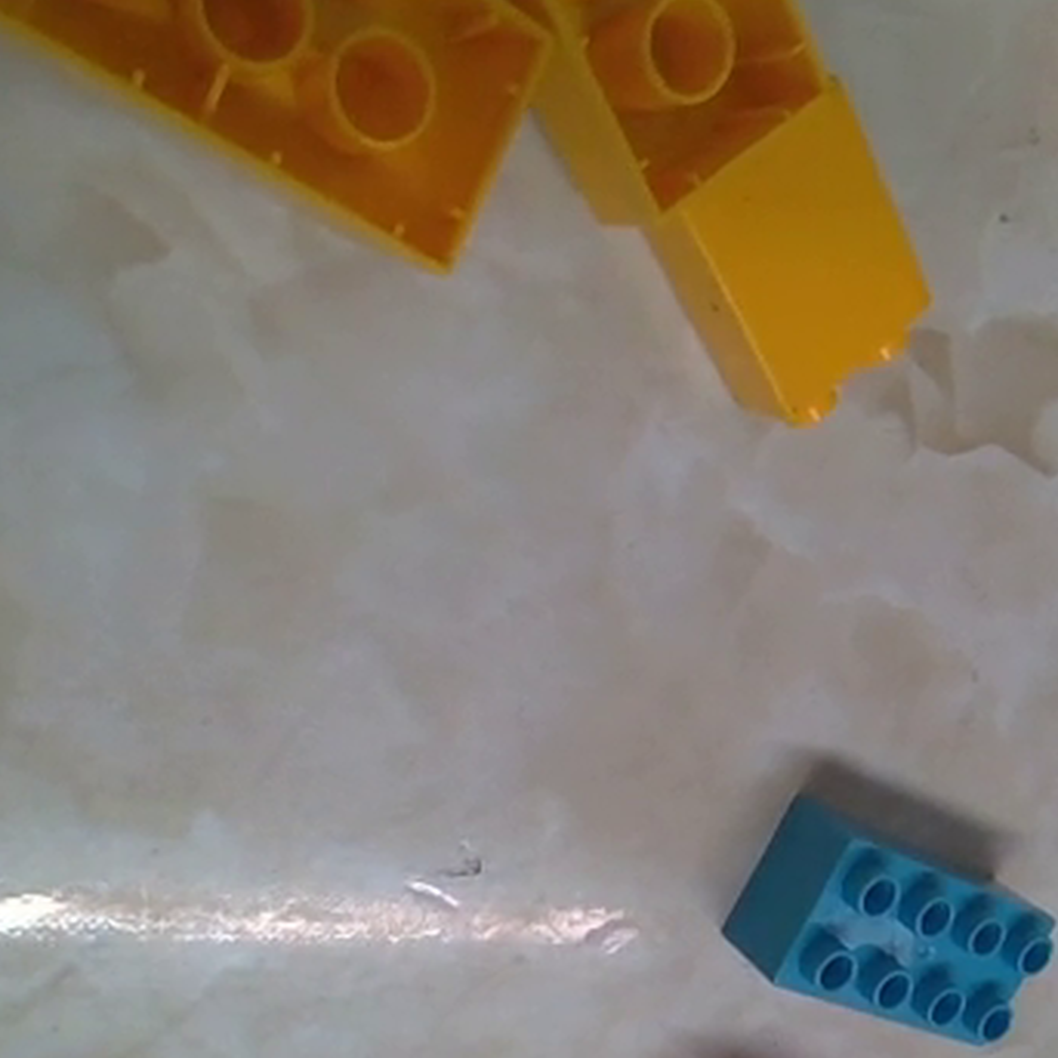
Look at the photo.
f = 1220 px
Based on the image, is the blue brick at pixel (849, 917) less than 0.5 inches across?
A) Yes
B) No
B
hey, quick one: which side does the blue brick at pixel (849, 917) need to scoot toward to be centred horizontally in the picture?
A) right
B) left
B
